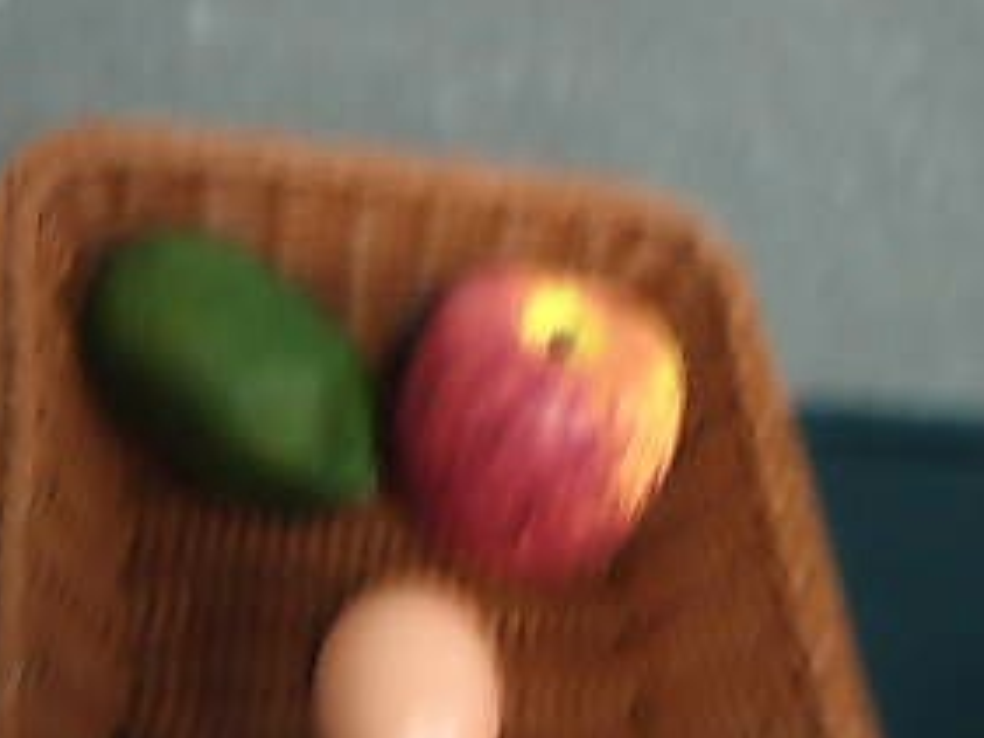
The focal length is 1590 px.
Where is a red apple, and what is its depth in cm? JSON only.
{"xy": [541, 403], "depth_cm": 36.5}
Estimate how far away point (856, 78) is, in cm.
59.5
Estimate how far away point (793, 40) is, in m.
0.60
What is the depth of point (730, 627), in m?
0.39
